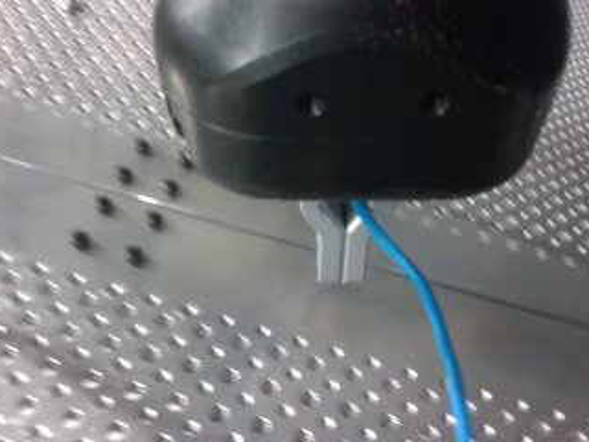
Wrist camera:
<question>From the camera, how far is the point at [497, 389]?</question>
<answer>29.9 centimeters.</answer>
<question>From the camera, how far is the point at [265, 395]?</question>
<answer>26.9 centimeters.</answer>
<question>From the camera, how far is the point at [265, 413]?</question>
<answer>26.2 centimeters.</answer>
